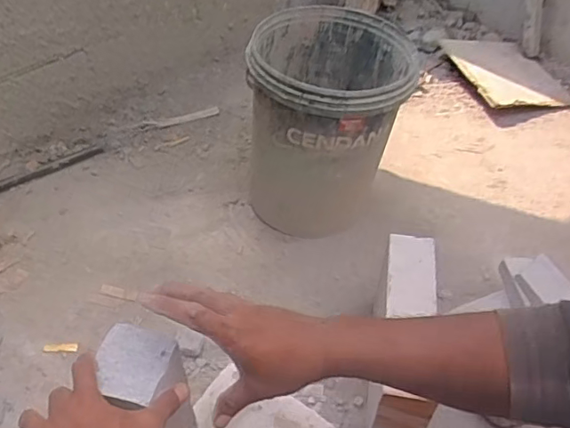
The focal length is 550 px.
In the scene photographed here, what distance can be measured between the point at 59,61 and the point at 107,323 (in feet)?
2.175

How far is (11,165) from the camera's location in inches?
49.55

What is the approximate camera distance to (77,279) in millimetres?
1079

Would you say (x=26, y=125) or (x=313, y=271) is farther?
(x=26, y=125)

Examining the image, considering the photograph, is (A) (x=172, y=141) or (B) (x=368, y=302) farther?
(A) (x=172, y=141)

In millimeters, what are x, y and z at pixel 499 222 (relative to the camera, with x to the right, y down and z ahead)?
(491, 22, 1302)

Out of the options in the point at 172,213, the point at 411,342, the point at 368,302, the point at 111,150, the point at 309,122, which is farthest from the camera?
the point at 111,150

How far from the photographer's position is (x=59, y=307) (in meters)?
1.030

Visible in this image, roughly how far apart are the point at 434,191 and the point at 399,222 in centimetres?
15.8

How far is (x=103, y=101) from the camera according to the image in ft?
4.675

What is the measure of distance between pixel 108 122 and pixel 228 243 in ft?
1.743

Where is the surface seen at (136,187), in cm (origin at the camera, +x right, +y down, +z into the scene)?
(-35.0, -6.3, 126.9)

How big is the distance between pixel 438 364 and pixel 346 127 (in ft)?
1.963

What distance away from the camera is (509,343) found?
0.462 metres

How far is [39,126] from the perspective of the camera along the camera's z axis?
1.305 metres

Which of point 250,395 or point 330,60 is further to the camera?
point 330,60

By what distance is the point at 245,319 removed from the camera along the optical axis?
1.631 ft

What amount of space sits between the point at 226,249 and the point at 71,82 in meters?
0.592

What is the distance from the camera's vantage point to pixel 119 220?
46.98 inches

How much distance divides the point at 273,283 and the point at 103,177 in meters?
0.499

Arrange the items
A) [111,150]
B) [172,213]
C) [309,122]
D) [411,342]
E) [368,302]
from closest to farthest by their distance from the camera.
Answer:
[411,342], [309,122], [368,302], [172,213], [111,150]

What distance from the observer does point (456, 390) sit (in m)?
0.473

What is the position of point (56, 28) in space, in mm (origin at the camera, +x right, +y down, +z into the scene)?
(-524, -424, 1242)
